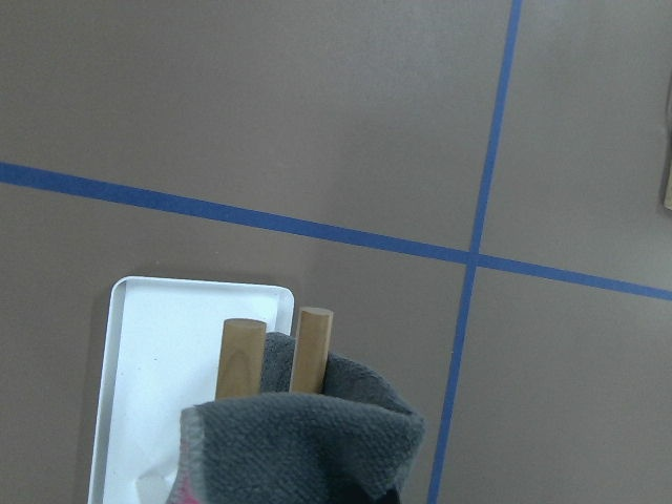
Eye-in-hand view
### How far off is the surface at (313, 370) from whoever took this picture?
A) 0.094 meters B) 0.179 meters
B)

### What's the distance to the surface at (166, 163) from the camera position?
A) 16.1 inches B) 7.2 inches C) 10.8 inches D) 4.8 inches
C)

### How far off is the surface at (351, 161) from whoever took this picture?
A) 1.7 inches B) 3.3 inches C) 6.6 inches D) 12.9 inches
D)

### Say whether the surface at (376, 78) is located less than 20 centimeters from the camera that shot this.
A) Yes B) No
B)

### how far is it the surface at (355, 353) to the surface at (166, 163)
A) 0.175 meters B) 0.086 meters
A)

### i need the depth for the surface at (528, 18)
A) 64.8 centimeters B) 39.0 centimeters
B)

